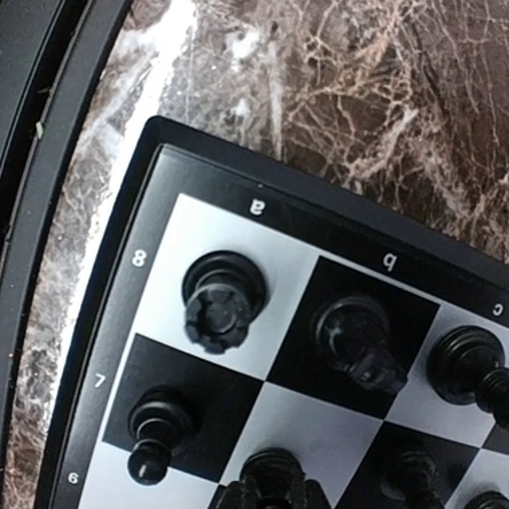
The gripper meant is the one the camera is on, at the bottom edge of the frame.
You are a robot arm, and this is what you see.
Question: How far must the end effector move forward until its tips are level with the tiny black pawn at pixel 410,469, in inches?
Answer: around 0.3 inches

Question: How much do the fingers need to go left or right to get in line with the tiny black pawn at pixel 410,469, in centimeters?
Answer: right 3.3 centimeters

